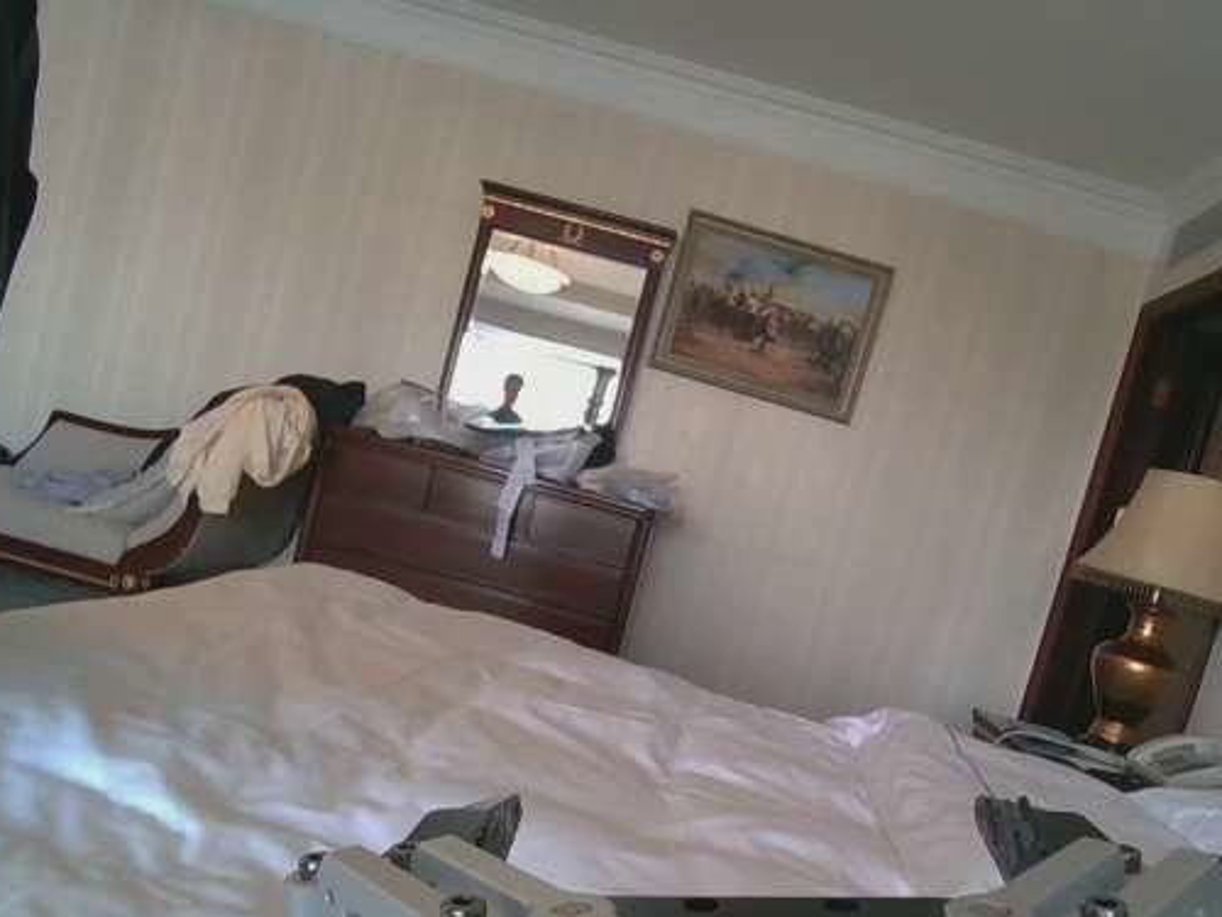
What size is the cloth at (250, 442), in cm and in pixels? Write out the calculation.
Actual span ≈ 48.4 cm
Endpoints: (177, 488), (310, 405)
Span in pixels = √((310 − 177)² + (488 − 405)²) = 157 px
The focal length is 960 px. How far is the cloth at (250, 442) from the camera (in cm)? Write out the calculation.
Depth = focal length × actual span ÷ span in pixels = 960 × 48.4 ÷ 157 = 295.9 cm
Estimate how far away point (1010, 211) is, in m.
3.66
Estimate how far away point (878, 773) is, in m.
1.42
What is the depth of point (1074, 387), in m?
3.72
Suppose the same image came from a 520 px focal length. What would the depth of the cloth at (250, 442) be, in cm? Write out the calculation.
Depth = focal length × actual span ÷ span in pixels = 520 × 48.4 ÷ 157 = 160.3 cm
